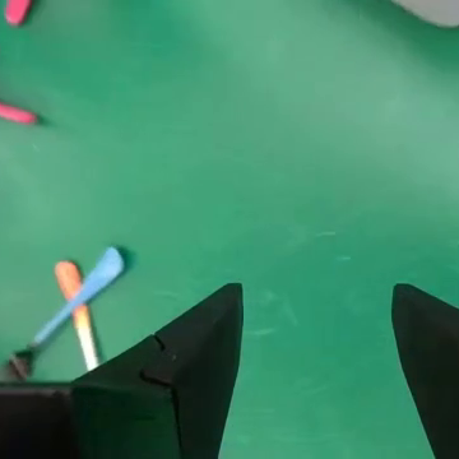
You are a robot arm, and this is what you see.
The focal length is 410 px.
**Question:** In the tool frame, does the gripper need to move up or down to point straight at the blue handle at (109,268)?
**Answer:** Down

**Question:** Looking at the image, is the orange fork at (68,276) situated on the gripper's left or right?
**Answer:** Left

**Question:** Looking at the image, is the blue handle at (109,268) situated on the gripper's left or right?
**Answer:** Left

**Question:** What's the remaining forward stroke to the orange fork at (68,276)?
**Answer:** 198 millimeters

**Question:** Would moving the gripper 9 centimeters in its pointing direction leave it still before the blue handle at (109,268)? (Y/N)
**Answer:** Y

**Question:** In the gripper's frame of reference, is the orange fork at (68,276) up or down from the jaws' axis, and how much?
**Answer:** Down by 92 millimeters

